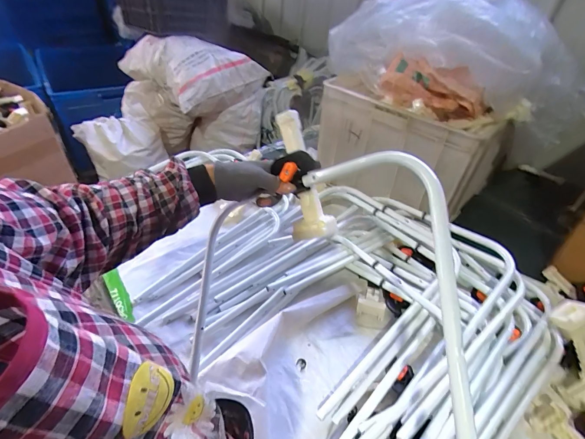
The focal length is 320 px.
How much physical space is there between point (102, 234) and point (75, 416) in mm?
289

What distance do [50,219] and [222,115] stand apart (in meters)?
1.432

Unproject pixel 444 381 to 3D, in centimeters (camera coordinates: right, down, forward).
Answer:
(24.6, 26.3, 52.0)

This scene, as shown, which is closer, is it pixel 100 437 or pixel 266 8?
pixel 100 437

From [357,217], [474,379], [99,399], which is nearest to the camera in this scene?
[99,399]

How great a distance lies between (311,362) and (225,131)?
1291 mm

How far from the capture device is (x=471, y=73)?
0.853 metres

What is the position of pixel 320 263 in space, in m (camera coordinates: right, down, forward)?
(0.068, 0.107, 0.768)

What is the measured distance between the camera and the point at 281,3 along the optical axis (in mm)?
1453

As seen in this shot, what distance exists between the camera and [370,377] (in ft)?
1.989

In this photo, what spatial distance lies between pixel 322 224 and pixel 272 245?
31.8cm

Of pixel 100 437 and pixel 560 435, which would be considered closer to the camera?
pixel 100 437

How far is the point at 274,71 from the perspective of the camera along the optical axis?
1.749 meters

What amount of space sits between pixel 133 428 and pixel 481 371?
22.97 inches

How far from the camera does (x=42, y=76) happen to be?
1.926 m

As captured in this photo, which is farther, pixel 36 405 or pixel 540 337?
pixel 540 337

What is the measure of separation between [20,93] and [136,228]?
126.7 cm

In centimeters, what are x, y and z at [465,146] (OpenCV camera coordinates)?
(44.0, -18.5, 81.3)

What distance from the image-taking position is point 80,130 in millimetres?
1413

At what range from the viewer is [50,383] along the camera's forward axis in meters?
0.119

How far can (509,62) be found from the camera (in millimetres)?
873

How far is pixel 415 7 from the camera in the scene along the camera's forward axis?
958mm

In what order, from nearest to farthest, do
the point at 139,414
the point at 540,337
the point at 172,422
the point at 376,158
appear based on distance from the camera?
the point at 139,414 < the point at 172,422 < the point at 376,158 < the point at 540,337
